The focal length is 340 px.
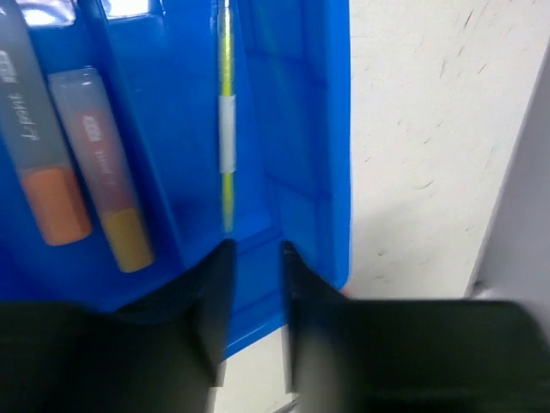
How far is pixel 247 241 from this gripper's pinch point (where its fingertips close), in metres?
0.114

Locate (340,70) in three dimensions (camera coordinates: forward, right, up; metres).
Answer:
(0.153, 0.033, 0.063)

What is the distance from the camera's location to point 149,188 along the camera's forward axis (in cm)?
20.6

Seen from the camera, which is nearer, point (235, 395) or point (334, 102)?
point (334, 102)

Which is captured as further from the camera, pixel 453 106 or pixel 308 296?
pixel 453 106

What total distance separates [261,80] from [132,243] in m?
0.124

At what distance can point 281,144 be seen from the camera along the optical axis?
212 millimetres

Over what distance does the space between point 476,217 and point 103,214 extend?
474 millimetres

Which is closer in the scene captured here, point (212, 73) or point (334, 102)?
point (334, 102)

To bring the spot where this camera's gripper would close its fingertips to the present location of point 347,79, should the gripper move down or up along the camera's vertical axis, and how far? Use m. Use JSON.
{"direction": "up", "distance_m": 0.078}

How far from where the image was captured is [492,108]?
0.377 meters

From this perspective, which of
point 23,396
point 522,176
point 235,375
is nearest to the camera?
point 23,396

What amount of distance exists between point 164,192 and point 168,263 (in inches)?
2.11

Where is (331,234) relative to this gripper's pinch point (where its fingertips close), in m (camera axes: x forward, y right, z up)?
(0.056, 0.043, 0.002)

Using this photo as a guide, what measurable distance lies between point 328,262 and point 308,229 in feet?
0.087

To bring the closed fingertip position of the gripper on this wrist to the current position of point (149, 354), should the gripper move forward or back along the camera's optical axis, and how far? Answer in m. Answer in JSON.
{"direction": "back", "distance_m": 0.106}

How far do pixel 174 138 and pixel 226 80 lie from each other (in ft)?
0.156

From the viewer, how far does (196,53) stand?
0.191 meters

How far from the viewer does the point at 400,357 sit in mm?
31

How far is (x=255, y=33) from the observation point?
0.189 metres

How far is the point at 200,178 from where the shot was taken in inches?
8.81

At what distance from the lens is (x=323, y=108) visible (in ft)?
0.537

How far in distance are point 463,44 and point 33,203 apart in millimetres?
362

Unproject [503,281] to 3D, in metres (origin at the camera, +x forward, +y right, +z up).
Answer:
(0.569, 0.400, -0.123)

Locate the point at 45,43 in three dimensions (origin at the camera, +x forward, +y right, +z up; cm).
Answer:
(15.4, -10.3, 7.7)

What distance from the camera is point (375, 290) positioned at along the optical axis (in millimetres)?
406

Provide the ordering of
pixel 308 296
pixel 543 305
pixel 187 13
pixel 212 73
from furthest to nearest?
1. pixel 543 305
2. pixel 212 73
3. pixel 187 13
4. pixel 308 296
